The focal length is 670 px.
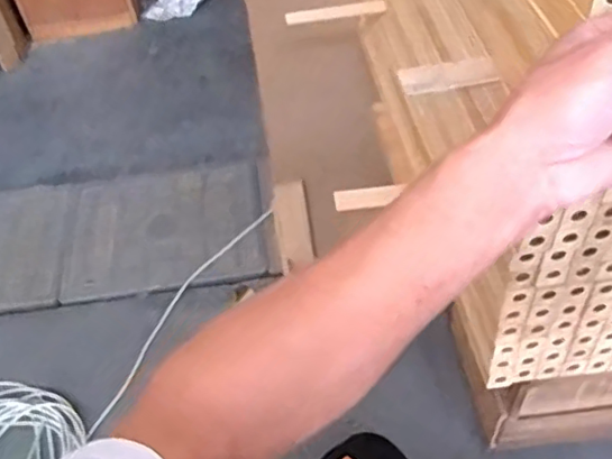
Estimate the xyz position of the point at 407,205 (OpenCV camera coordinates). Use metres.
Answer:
(0.052, -0.012, 0.348)

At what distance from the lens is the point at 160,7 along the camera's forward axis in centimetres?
275.8

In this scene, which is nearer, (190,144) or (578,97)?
(578,97)

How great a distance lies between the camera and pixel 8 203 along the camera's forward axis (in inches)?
80.26

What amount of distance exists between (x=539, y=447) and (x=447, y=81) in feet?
3.274

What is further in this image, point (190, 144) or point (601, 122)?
point (190, 144)

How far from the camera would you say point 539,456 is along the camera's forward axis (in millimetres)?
1305

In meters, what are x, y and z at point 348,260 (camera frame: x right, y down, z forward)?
(0.023, 0.017, 0.356)

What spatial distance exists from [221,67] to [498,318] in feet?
6.365

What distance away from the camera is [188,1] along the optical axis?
2.692 meters

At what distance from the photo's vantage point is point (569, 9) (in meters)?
0.384

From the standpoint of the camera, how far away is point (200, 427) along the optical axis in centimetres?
33.7

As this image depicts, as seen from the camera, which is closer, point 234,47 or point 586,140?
point 586,140

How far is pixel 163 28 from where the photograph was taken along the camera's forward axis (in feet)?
8.794

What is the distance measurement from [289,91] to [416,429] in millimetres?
716

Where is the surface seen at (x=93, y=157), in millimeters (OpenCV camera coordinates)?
(-679, -230, 2103)

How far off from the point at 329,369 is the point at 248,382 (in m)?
0.042

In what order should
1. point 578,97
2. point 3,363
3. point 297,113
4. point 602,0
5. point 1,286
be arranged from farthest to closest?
1. point 1,286
2. point 3,363
3. point 297,113
4. point 602,0
5. point 578,97

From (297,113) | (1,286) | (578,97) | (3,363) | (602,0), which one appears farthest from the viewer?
(1,286)

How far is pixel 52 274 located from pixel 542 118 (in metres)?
1.703

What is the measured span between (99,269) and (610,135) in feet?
5.296

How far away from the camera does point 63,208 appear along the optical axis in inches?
78.23

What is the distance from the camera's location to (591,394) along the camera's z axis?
3.841ft
